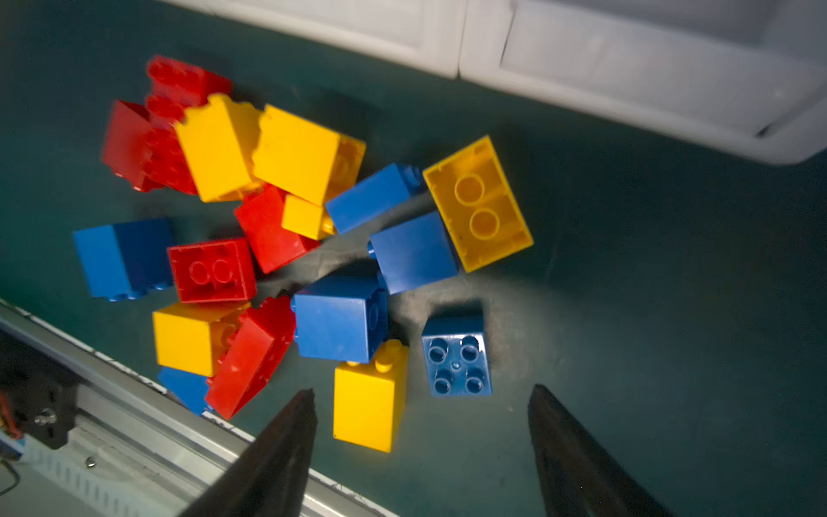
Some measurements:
Q1. If a bug swapped left and right in a detector, which object would it wrongly call the left one, the glossy blue brick seen at 411,248 or the blue lego seen at 122,250?
A1. the glossy blue brick

Q2. If a robot correctly reported which side of the blue lego seen at 122,250 the glossy blue brick seen at 411,248 is on, what did it report, right or left?
A2. right

